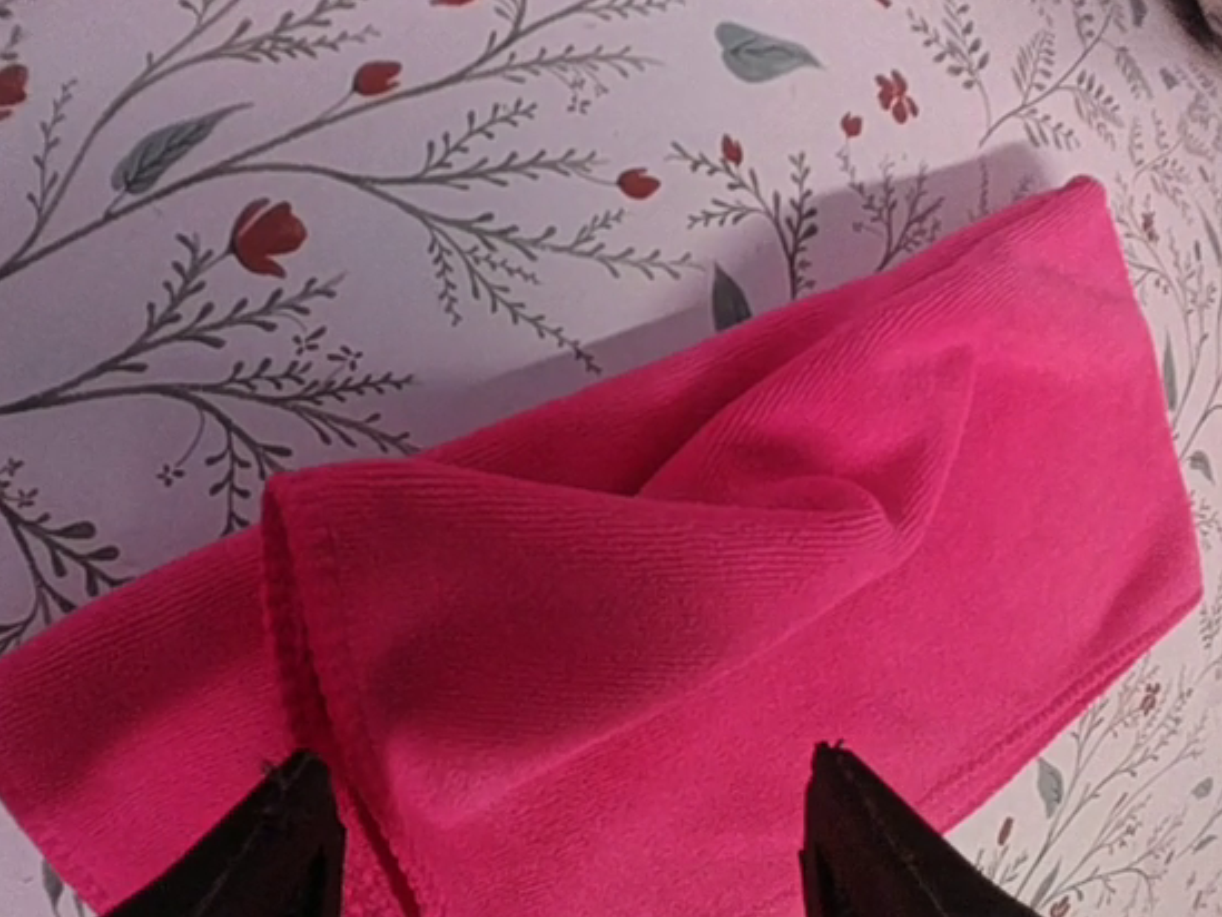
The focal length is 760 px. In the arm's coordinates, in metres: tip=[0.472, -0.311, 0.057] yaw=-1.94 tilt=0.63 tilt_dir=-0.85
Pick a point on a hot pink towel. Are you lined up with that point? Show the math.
Hot pink towel: at (880, 519)
Where the gripper would land if lowered straight down: (528, 741)
Offset right in the picture ≈ 0.062 m
Offset up in the picture ≈ 0.035 m
Picture right, in the arm's axes = (cos(yaw), sin(yaw)) = (cos(-1.94), sin(-1.94)) = (-0.361, -0.933)
Picture up, in the arm's axes = (-sin(yaw), cos(yaw)) = (0.933, -0.361)
Move = offset right · picture right + offset up · picture up = 0.062 · (-0.361, -0.933) + 0.035 · (0.933, -0.361) = (0.010, -0.070) m
Target = tip + move = (0.472, -0.311) + (0.010, -0.070) = (0.482, -0.381) m
Distance to move = √(0.010² + (-0.070)²) = 0.071 m
Lined up (within 0.02 m)? 0.071 ≥ 0.02, so no
